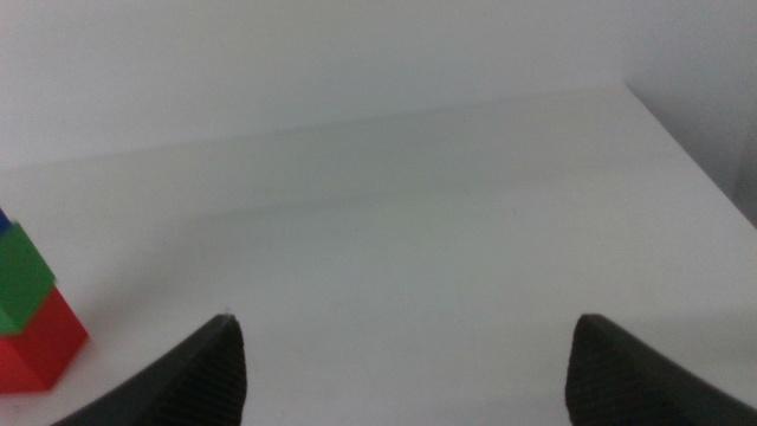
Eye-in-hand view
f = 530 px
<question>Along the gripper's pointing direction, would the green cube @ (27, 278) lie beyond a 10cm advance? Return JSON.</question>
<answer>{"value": true}</answer>
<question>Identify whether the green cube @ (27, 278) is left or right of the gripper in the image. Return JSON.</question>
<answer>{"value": "left"}</answer>
